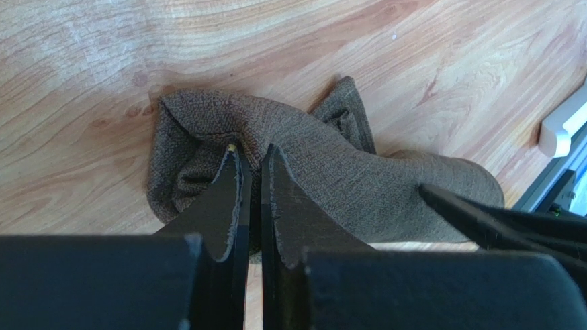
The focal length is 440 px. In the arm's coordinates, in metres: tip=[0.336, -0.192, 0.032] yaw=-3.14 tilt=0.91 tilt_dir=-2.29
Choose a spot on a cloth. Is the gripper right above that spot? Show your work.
Cloth: pixel (362, 184)
Spot straight below the gripper: (215, 137)
Gap right in the picture ≈ 0.047 m
Gap up in the picture ≈ -0.020 m
Picture right, in the arm's axes = (cos(yaw), sin(yaw)) = (cos(-3.14), sin(-3.14)) = (-1.000, -0.002)
Picture up, in the arm's axes = (-sin(yaw), cos(yaw)) = (0.002, -1.000)
Move = gap right × picture right + gap up × picture up = 0.047 × (-1.000, -0.002) + (-0.020) × (0.002, -1.000) = (-0.047, 0.020) m
Target = tip + move = (0.336, -0.192) + (-0.047, 0.020) = (0.289, -0.172) m
Length of the move = √((-0.047)² + 0.020²) = 0.051 m
Lined up (within 0.02 m)? 0.051 ≥ 0.02, so no
